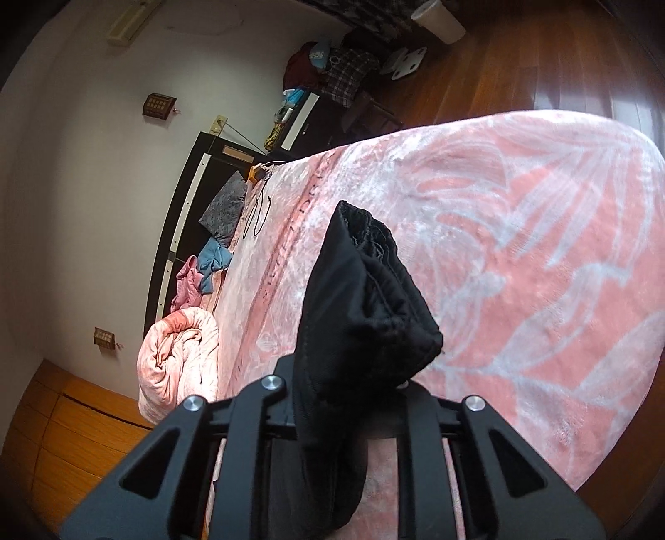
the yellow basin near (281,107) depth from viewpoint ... Can't see any yellow basin
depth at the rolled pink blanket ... 88.8 centimetres
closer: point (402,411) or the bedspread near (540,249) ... Point (402,411)
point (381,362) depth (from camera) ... 6.7 centimetres
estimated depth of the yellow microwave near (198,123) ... Not in frame
